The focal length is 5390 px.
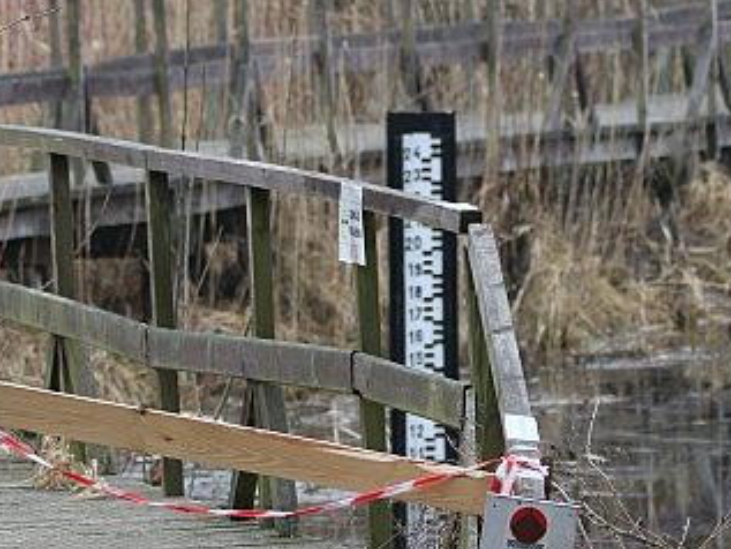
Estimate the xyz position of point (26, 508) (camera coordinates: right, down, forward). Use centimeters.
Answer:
(-108, 74, 1712)

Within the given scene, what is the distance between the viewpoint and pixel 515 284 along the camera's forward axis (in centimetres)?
2944

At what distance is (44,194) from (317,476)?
14.6 meters

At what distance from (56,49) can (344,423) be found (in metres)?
5.34

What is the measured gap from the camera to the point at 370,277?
16.3m

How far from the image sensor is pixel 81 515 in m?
16.9

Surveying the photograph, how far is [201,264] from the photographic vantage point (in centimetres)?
2760

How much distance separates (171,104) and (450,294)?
32.8ft

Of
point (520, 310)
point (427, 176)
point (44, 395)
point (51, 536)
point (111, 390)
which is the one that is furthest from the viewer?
point (520, 310)

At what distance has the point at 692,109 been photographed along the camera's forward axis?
33076 mm

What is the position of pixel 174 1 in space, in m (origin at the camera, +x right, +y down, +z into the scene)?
(-1.16, -1.66, 32.78)

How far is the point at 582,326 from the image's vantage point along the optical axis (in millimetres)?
29201

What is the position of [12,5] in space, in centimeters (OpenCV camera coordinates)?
(-209, -159, 3204)

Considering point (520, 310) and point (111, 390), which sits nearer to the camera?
point (111, 390)

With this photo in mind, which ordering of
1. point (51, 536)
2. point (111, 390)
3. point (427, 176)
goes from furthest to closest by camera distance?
point (111, 390)
point (427, 176)
point (51, 536)

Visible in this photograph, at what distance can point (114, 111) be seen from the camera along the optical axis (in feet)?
104

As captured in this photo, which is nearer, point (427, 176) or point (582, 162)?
point (427, 176)

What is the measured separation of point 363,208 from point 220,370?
1.70 metres

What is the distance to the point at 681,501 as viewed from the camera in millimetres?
22195

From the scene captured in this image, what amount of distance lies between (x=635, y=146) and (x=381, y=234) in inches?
170

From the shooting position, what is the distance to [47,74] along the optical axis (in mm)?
27341

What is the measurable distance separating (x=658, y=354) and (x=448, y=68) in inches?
198

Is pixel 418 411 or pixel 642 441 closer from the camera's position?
pixel 418 411
